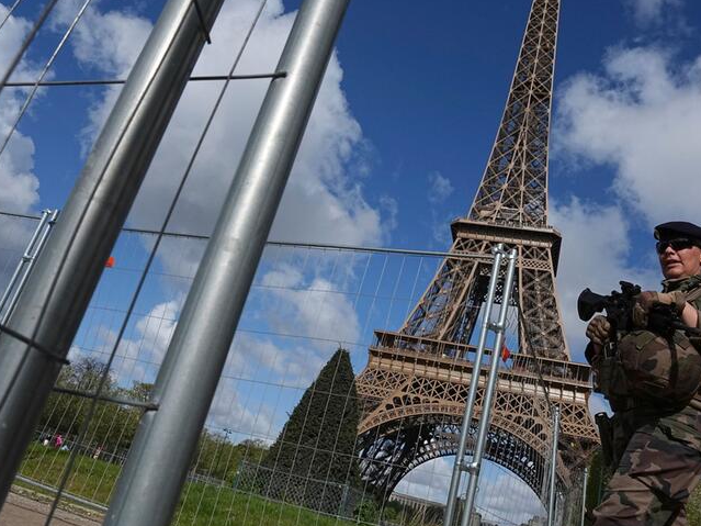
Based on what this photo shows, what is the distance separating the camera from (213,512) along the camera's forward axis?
502 centimetres

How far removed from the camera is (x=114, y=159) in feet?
3.54

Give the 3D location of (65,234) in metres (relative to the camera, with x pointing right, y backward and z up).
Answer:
(-0.49, -1.03, 0.05)

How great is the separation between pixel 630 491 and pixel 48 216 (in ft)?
18.4

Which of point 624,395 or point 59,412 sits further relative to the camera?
point 59,412

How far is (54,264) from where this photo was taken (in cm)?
101

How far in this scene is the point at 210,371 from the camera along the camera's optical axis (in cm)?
122

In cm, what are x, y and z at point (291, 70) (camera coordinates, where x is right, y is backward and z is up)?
(-14, -141, 47)

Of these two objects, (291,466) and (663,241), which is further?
(291,466)

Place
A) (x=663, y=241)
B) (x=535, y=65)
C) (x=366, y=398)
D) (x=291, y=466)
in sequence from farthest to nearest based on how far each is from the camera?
1. (x=535, y=65)
2. (x=366, y=398)
3. (x=291, y=466)
4. (x=663, y=241)

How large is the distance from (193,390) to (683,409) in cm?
211

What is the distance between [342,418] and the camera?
180 inches

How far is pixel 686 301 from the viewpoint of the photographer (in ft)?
8.04

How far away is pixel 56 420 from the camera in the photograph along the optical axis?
16.5 ft

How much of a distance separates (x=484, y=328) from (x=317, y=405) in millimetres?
1512

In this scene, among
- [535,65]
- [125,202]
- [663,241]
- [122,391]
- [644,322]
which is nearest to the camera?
[125,202]

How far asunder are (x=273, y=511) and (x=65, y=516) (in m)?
1.72

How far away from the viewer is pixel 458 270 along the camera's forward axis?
2603 centimetres

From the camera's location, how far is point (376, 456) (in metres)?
21.2

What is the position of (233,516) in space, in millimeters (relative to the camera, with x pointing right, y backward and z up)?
(-1051, -5354, -2308)

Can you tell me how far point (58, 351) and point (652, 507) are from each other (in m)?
2.18

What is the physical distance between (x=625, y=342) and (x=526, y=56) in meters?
39.4
